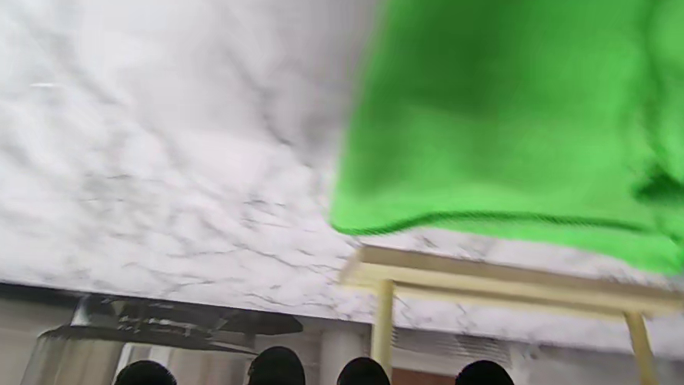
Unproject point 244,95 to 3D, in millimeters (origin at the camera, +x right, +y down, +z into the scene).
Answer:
(-41, -41, 183)

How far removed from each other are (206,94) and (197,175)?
0.242 ft

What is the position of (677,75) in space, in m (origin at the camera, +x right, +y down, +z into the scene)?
(0.119, -0.041, 0.144)

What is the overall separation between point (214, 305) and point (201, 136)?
35.4 centimetres

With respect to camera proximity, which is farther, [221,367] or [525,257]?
[221,367]

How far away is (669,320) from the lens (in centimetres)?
47.7

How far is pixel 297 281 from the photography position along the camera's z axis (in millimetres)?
418

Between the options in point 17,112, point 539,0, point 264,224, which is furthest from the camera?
point 264,224

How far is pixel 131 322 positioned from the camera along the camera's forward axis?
516 mm

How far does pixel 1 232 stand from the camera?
0.34 m

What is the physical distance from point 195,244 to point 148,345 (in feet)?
0.83

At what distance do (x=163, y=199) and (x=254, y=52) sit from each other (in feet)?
0.49

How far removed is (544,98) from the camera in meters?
0.17

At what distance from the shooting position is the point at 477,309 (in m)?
0.47

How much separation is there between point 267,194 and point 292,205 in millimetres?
19

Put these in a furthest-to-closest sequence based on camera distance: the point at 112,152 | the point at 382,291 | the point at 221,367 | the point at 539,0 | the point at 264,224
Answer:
the point at 221,367
the point at 382,291
the point at 264,224
the point at 112,152
the point at 539,0

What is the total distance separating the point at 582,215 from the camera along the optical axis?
246 millimetres

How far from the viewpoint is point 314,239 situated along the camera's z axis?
32.0 centimetres

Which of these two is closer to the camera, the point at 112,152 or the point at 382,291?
the point at 112,152

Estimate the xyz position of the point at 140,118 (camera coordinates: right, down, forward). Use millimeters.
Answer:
(-93, -34, 202)

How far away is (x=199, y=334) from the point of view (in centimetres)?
53.4

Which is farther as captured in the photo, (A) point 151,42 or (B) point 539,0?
(A) point 151,42

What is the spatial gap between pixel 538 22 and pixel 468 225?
149mm
